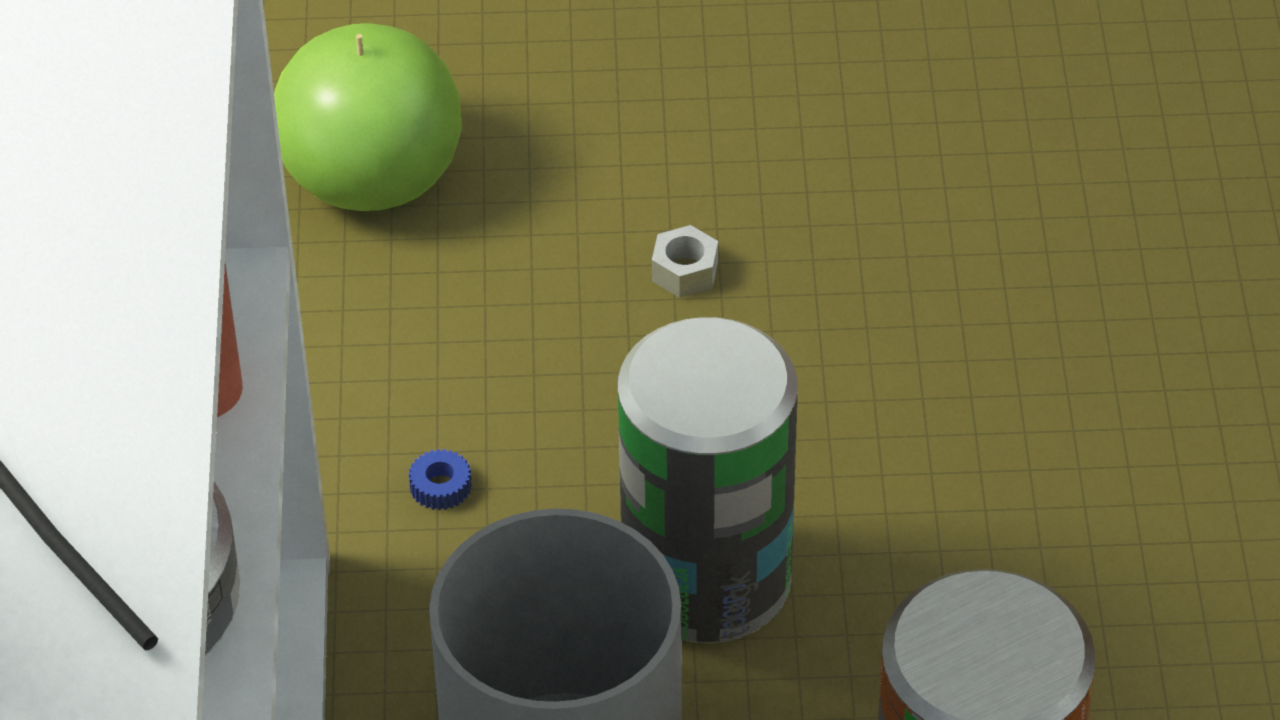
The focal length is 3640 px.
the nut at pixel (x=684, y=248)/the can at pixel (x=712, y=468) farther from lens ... the nut
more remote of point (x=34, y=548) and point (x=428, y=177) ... point (x=428, y=177)
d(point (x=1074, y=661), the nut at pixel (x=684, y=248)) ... 0.34 m
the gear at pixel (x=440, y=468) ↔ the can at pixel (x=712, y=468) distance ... 0.17 m
